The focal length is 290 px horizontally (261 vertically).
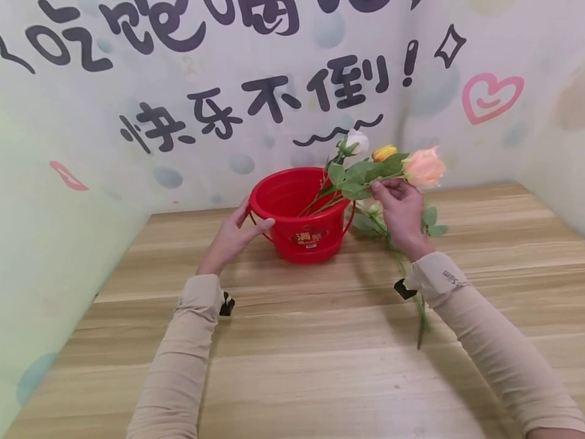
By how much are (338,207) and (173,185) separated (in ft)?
1.457

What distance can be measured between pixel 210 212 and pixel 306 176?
1.129ft

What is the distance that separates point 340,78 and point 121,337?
0.656 meters

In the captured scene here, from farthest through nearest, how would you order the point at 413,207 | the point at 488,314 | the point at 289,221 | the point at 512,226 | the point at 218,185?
the point at 218,185 > the point at 512,226 > the point at 289,221 > the point at 413,207 > the point at 488,314

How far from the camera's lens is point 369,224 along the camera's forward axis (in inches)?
25.63

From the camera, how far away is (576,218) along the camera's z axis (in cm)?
56.7

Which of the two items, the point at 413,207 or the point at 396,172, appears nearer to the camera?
the point at 413,207

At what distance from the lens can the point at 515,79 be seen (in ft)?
1.868

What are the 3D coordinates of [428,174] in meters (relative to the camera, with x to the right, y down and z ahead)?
(0.200, -0.073, 0.414)

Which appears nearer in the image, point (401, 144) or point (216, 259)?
point (216, 259)

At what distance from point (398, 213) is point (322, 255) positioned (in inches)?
8.34

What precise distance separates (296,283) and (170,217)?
436mm

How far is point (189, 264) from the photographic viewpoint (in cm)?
66.2

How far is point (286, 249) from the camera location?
57.8 cm

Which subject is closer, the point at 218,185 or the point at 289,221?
the point at 289,221

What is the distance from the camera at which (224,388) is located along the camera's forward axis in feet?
1.442

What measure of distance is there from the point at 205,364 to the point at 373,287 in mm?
312

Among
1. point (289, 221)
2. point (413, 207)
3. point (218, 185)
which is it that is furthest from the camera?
point (218, 185)

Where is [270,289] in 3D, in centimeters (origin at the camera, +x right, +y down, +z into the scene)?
(-4.3, 15.2, 57.9)

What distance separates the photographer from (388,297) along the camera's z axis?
20.36 inches

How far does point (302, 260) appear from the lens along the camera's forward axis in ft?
1.932

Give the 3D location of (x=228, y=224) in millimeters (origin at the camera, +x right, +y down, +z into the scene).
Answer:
(-108, 10, 507)

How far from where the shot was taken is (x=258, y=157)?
0.696 meters
